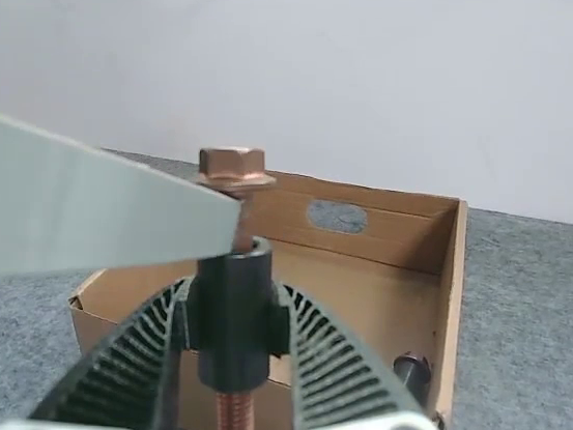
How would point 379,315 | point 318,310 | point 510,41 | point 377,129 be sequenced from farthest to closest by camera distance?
point 377,129, point 510,41, point 379,315, point 318,310

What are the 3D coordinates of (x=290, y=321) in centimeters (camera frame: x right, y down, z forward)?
(0.1, 2.4, 10.8)

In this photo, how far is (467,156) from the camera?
0.441 m

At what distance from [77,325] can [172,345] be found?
0.164 meters

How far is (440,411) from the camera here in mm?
183

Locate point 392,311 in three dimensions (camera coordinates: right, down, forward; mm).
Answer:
(77, 70, 342)

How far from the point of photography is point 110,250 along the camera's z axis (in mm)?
72

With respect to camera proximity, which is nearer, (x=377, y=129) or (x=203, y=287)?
(x=203, y=287)

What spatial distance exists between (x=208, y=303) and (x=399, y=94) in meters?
0.370

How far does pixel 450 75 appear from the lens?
412 mm

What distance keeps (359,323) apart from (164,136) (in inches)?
13.81

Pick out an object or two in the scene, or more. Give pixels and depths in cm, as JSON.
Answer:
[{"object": "plain white wall", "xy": [418, 57], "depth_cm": 41.4}]

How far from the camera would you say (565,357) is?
0.303 m

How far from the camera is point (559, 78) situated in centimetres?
38.2

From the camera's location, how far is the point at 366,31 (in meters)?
0.420

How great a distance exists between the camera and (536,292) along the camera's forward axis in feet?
1.190

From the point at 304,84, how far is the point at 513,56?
189mm

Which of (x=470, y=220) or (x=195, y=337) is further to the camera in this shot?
(x=470, y=220)
